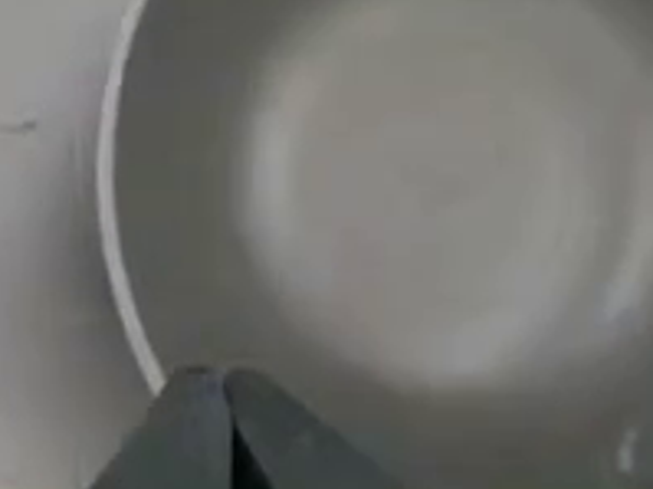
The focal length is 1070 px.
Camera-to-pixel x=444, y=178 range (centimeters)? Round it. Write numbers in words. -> twenty-five centimetres
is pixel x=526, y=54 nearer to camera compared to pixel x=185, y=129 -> no
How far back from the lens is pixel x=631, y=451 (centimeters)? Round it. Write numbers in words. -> twenty-three centimetres
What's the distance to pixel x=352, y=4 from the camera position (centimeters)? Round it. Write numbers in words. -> twenty-four centimetres
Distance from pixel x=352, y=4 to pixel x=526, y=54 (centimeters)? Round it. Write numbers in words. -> four centimetres
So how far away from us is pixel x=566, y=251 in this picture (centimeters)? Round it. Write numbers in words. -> twenty-five centimetres
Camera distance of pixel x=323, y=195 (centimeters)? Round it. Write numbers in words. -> twenty-four centimetres
